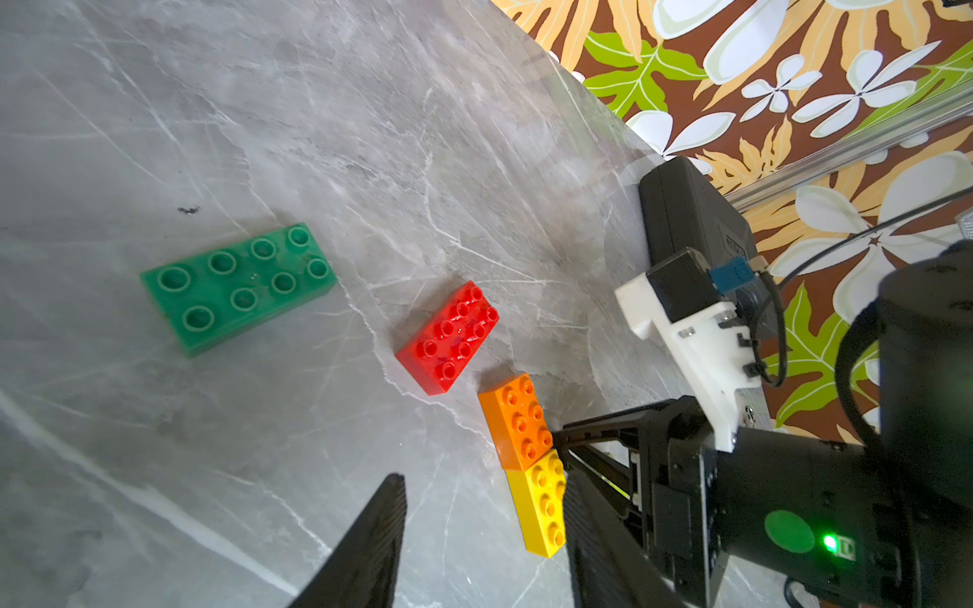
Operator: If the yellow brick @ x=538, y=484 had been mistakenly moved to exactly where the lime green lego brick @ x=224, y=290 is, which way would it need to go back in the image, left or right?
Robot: right
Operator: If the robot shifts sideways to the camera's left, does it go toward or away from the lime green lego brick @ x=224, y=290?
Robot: toward
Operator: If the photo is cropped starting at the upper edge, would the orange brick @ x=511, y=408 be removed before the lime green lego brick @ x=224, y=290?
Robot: no
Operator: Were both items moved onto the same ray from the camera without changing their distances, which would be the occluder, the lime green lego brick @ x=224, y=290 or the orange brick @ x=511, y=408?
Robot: the lime green lego brick
